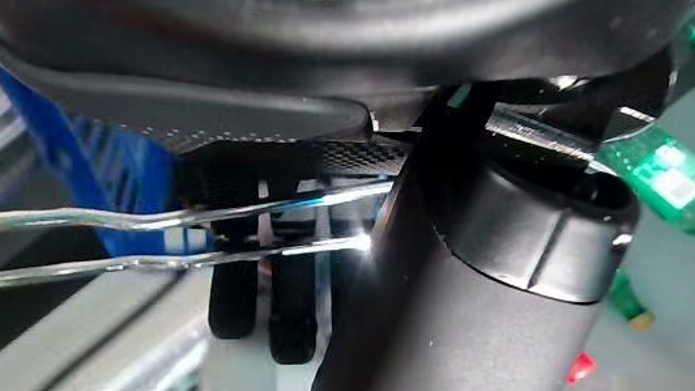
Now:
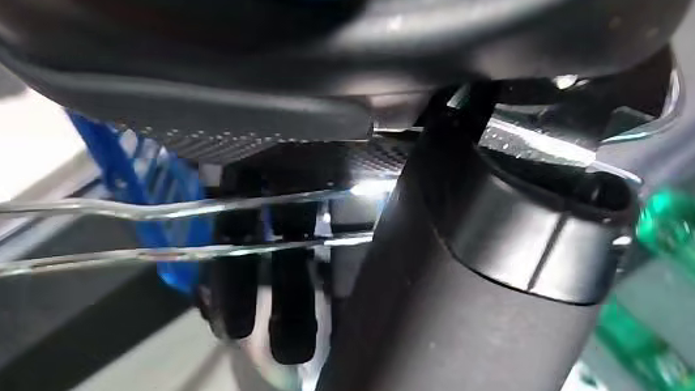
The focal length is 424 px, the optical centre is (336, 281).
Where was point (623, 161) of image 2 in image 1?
hidden
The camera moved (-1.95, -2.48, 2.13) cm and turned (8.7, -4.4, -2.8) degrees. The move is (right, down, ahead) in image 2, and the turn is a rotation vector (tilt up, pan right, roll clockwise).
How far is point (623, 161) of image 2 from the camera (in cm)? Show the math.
Match in image 1: hidden, so can't triangulate
Depth ≈ 40.3 cm
